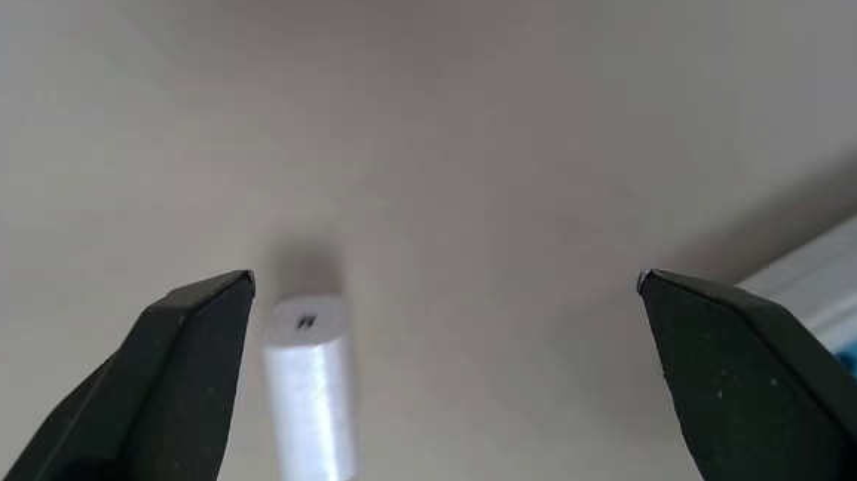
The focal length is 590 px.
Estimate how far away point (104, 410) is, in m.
0.061
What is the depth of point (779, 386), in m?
0.067
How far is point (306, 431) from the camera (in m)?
0.171
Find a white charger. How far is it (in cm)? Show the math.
Pixel: (308, 337)
Opposite edges: (270, 400), (350, 395)
Apparent size = √((350 − 270)² + (400 − 395)²) = 80 px
Physical size ≈ 2.4 cm
Depth = focal length × physical size ÷ apparent size = 590 × 2.4 ÷ 80 = 17.7 cm
